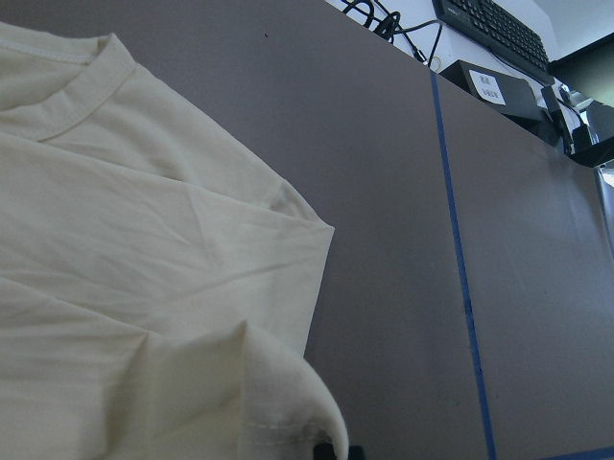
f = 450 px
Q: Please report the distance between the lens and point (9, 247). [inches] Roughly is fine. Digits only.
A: 8
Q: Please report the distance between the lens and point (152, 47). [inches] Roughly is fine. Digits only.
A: 11
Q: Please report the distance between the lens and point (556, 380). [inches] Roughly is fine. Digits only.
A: 18
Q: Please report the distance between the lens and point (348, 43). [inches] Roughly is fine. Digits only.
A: 16
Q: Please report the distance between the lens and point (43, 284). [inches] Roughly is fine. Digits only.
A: 8
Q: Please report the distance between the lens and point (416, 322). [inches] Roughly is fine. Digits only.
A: 14
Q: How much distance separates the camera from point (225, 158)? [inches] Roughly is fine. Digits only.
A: 11
